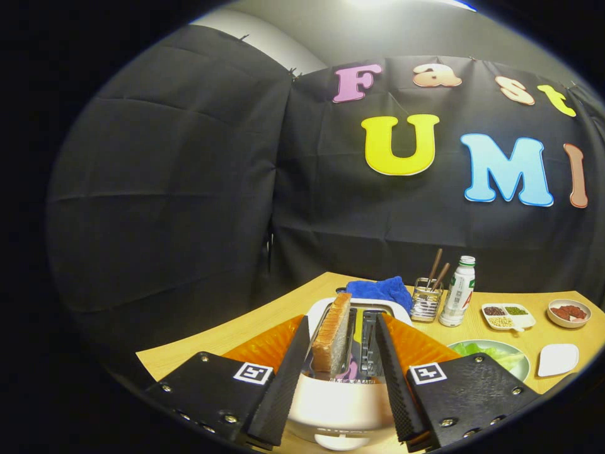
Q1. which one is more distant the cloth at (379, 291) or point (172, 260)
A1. point (172, 260)

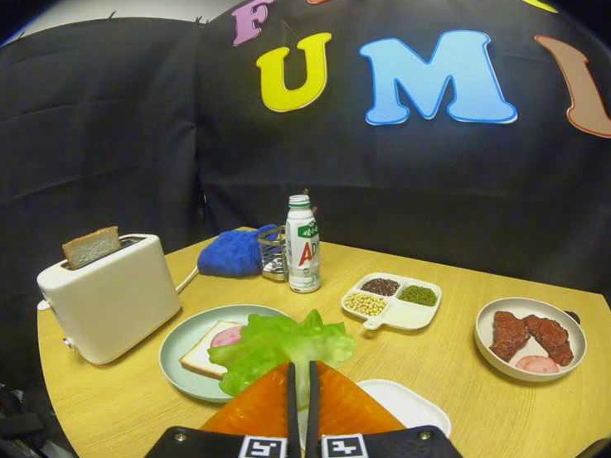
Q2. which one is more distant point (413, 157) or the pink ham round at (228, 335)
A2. point (413, 157)

